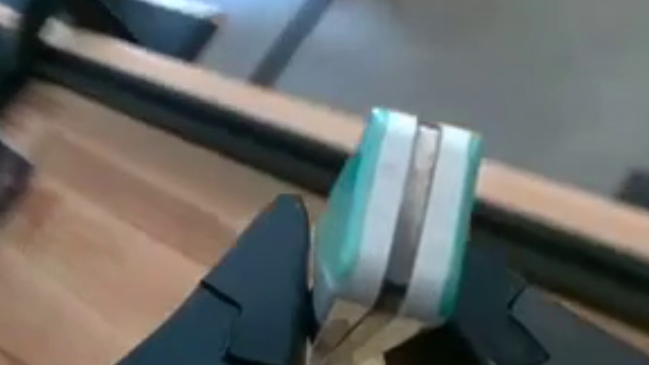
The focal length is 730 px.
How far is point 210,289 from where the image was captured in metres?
0.075

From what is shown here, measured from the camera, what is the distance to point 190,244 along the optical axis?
1.230ft

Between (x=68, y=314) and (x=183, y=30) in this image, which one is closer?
(x=68, y=314)

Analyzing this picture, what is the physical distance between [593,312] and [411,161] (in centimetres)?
23.8

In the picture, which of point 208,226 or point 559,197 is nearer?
point 559,197

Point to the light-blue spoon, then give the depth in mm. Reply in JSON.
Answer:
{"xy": [393, 215], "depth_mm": 73}

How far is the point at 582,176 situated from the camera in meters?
1.128

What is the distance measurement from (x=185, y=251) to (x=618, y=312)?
0.202 m

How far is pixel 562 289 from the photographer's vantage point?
29.5 cm

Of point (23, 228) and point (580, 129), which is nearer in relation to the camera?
point (23, 228)

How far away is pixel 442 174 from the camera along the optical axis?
0.075m

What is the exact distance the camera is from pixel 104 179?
0.421m

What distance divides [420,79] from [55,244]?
3.356 feet

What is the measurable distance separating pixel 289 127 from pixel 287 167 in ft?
0.081

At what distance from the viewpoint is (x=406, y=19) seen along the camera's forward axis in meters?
1.445

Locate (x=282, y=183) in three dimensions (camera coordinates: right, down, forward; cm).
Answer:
(-2.2, 0.0, 37.0)

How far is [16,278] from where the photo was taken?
403 mm

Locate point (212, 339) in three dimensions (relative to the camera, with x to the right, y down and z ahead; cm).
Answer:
(-1.0, 1.4, 6.5)
